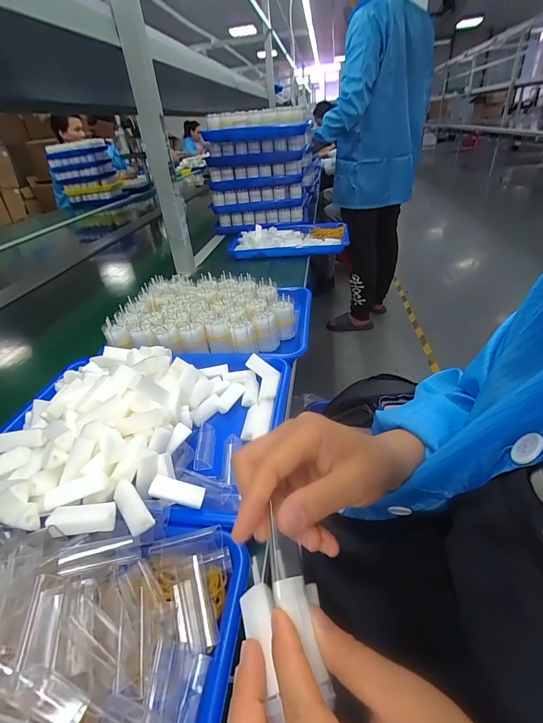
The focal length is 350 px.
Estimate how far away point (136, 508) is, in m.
0.277
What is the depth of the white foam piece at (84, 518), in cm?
26.8
